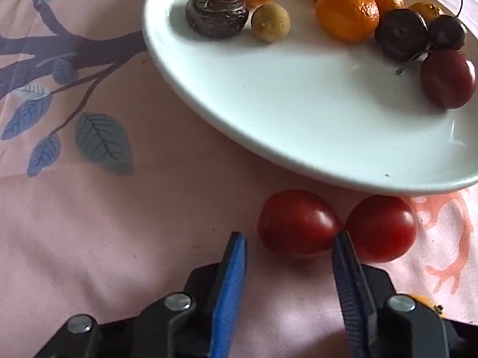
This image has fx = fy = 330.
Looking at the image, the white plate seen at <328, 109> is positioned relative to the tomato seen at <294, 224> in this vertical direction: up.
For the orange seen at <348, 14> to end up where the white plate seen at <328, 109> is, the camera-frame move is 2 centimetres to the left, 7 centimetres down and 2 centimetres back.
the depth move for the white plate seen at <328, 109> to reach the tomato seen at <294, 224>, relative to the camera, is closer
